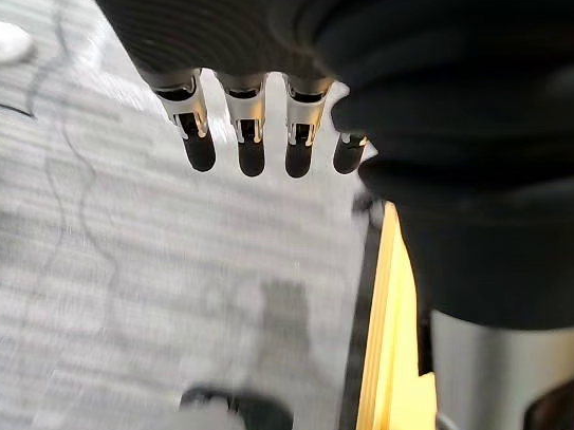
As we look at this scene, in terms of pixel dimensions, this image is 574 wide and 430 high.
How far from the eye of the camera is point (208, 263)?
1.868 ft

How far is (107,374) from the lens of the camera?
1.594 ft

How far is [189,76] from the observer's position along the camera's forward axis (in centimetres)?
10.7

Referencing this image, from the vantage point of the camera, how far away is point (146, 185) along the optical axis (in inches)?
23.63

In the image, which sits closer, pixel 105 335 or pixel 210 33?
pixel 210 33

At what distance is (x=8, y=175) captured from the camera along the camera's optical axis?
0.561 meters

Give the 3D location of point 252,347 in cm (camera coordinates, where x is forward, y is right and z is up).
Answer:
(53.4, -5.8, -22.2)

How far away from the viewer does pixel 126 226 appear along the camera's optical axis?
0.566 meters

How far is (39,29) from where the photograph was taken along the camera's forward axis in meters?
0.678

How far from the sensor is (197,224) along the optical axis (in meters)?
0.591

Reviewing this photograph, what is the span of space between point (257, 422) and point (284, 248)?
286 millimetres

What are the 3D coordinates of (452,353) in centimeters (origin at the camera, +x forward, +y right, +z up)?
(6.9, 3.6, -3.0)

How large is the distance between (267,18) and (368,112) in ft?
0.097

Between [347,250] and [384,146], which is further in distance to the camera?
[347,250]

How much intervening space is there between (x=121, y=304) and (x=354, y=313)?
1.327 ft

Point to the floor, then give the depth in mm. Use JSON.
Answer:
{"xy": [63, 274], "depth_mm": 521}

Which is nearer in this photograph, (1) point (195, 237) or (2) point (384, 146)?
(2) point (384, 146)
